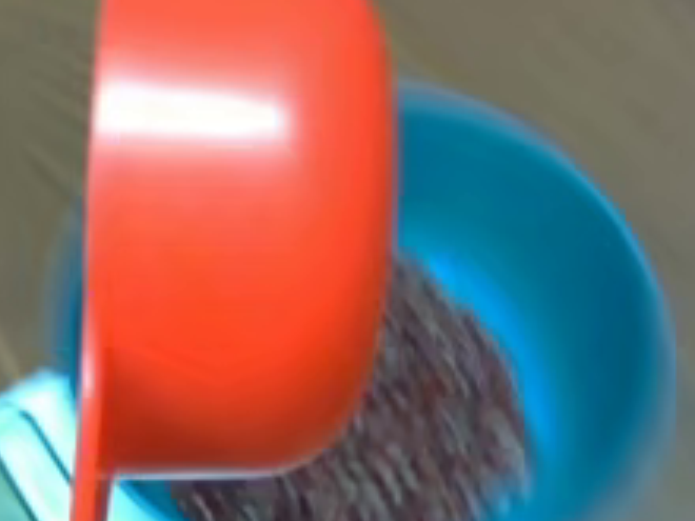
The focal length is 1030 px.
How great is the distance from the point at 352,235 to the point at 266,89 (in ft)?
0.054

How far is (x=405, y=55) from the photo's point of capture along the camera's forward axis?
0.512 metres

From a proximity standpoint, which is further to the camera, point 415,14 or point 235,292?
point 415,14

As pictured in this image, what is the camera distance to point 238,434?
0.337 ft

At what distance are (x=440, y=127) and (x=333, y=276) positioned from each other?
0.251 meters

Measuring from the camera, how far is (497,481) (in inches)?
13.06

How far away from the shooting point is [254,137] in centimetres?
10.0

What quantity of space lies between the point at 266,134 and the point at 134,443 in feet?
0.109

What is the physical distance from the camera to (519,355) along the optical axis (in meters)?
0.357

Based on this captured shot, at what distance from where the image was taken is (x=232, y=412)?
0.101m

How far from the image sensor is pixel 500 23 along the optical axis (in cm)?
52.8

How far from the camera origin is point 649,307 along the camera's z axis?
12.02 inches

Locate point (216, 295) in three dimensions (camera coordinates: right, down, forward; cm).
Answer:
(-1.2, 0.3, 9.6)

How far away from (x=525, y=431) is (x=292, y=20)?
255 mm

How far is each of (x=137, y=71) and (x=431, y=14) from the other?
0.446 meters

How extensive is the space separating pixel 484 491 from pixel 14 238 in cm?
22.5

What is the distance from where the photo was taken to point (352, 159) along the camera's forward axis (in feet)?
0.343

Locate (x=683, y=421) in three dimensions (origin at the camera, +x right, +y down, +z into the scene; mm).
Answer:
(118, 59, 405)

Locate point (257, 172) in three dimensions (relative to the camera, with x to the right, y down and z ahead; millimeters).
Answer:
(-9, -8, 98)
